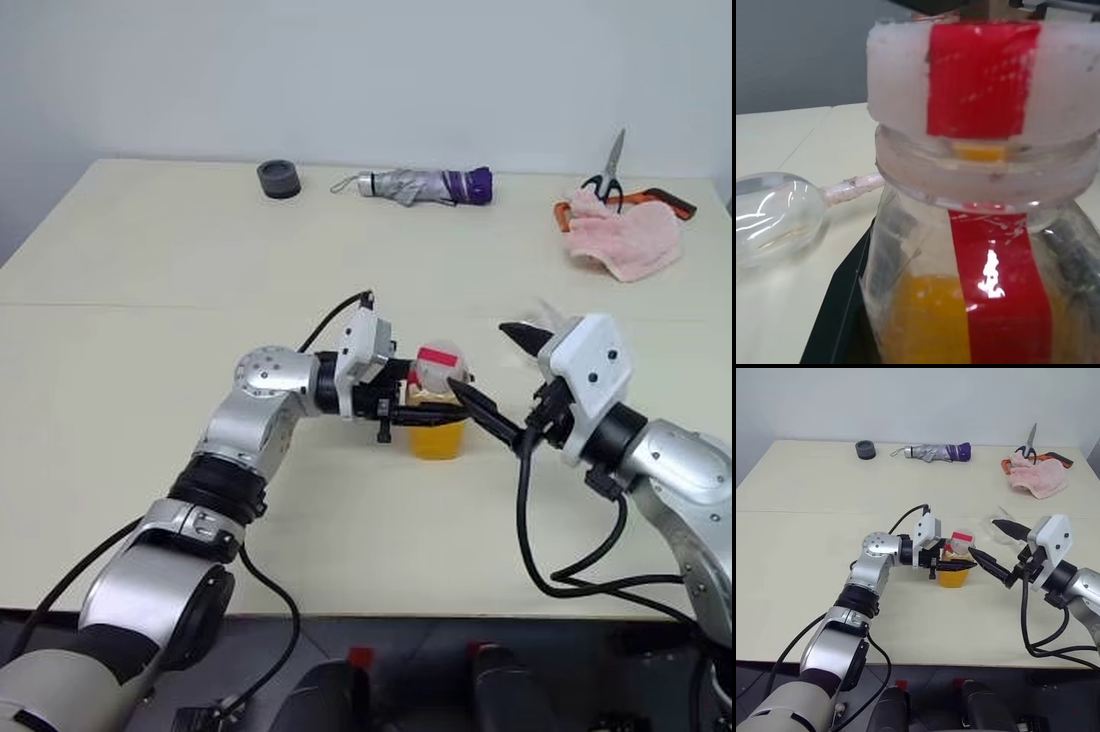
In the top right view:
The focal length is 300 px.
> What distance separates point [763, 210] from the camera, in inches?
About 8.3 in.
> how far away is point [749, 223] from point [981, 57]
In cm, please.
~19.7 cm
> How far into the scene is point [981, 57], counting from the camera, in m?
Maybe 0.070 m.
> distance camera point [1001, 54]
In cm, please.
The depth is 7.0 cm.
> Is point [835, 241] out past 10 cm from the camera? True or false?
True
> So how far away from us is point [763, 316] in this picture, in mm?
About 189 mm.
